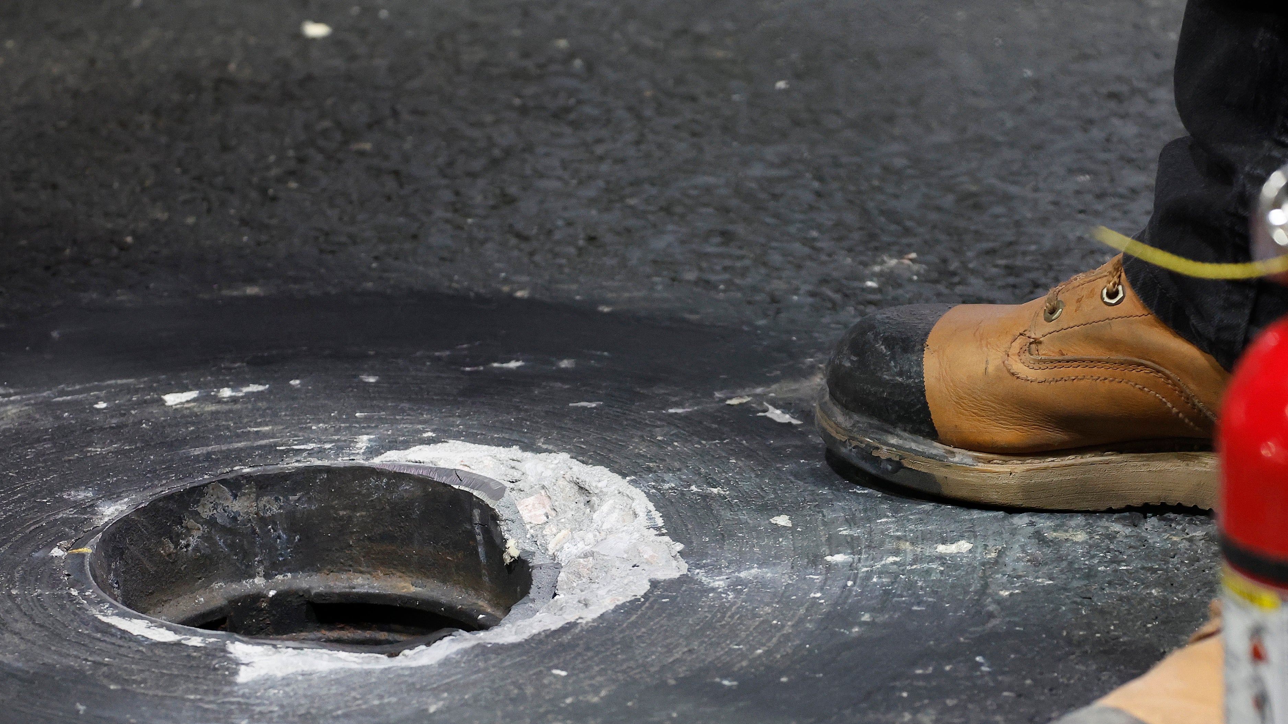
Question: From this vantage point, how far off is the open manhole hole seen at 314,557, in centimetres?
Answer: Approx. 167.8 centimetres

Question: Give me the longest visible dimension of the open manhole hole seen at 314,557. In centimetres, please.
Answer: Approx. 24.6 centimetres

